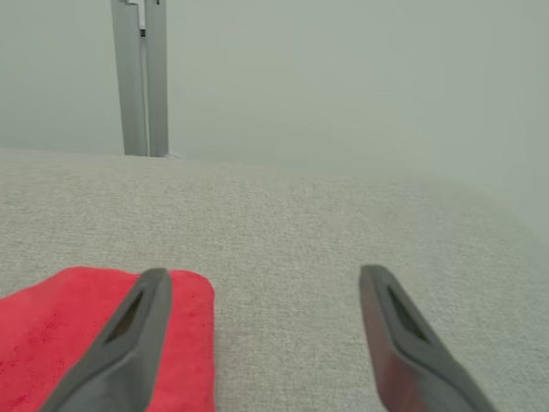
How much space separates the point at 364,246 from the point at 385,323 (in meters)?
0.28

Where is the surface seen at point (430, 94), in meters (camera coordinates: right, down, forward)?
(0.243, -0.173, 0.763)

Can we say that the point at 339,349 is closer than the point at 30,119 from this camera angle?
Yes

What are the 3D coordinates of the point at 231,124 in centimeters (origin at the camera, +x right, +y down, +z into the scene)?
(-7.1, -13.3, 77.6)

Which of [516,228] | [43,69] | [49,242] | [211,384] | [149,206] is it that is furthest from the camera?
[43,69]

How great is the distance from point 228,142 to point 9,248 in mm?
518

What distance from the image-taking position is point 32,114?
739 millimetres

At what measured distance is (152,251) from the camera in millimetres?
319

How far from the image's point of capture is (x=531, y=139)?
803mm

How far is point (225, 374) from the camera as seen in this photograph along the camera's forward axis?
23.9 centimetres

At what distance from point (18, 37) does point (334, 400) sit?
2.296ft

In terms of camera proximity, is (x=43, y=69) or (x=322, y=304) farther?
(x=43, y=69)

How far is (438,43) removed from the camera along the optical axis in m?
0.72

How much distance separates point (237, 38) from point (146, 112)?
0.616ft

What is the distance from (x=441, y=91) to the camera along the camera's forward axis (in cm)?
76.0

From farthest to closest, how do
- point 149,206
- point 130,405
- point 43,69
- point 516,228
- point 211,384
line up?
1. point 43,69
2. point 516,228
3. point 149,206
4. point 211,384
5. point 130,405

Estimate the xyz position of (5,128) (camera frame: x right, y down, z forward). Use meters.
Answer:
(-0.440, -0.126, 0.746)

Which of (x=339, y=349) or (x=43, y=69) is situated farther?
(x=43, y=69)

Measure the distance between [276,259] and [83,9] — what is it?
542 millimetres

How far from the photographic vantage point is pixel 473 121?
785 millimetres

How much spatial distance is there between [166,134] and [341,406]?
0.63m

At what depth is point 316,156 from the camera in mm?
804

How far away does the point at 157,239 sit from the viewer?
0.33 metres
